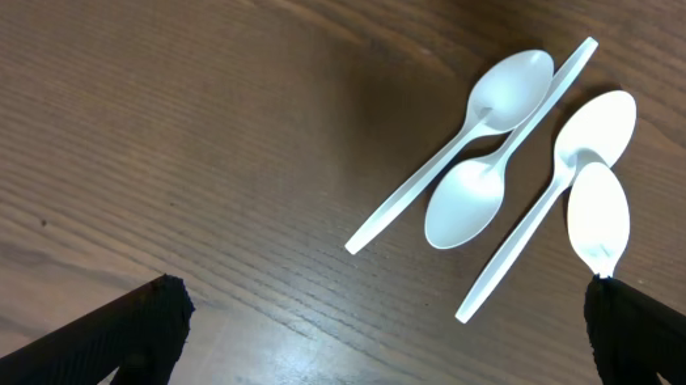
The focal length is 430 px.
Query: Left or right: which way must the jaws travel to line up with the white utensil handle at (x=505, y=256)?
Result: Right
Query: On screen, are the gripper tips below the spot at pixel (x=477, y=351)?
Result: No
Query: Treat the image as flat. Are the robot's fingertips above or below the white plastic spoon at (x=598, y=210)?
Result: Below
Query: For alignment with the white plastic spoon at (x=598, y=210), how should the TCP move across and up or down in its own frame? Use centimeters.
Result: Right: 12.9 cm, down: 7.0 cm
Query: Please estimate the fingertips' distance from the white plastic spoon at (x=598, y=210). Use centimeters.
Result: 20.3 cm
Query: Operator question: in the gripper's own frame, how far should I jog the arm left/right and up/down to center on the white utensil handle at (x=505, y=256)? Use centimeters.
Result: Right: 7.5 cm, down: 9.8 cm
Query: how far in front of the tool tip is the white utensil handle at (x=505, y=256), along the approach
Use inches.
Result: 5.2 in
